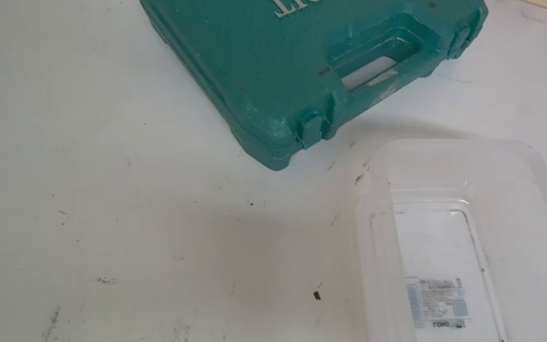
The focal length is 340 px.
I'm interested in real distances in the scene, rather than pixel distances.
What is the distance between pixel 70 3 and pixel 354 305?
0.330m

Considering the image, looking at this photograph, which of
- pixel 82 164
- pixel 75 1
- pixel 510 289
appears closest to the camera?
pixel 510 289

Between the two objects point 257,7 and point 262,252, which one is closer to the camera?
point 262,252

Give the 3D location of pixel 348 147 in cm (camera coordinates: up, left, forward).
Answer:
(1.7, -6.3, 27.6)

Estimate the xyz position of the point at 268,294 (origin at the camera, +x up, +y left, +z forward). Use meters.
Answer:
(-0.076, 0.002, 0.222)

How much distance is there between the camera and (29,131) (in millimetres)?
278

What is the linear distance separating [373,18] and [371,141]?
0.289 ft

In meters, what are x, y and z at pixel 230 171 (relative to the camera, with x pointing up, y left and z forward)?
(-0.002, 0.029, 0.264)

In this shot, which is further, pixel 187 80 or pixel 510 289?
pixel 187 80

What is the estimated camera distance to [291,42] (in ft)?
0.826

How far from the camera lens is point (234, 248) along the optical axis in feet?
0.777

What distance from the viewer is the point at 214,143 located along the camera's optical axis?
275 mm

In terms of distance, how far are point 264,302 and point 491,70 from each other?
30.5cm

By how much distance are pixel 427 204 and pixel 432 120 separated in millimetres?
81

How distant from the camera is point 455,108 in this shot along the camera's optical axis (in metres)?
0.298

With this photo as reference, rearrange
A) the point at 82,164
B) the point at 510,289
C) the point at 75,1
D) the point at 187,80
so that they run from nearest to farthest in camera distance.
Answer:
the point at 510,289
the point at 82,164
the point at 187,80
the point at 75,1

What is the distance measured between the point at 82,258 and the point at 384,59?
0.273m

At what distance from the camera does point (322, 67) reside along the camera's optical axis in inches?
9.50

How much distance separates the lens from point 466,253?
0.234 metres

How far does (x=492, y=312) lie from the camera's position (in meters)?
0.213

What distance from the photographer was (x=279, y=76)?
236 millimetres

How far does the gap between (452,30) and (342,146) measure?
12.6cm

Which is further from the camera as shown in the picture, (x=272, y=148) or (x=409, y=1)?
(x=409, y=1)
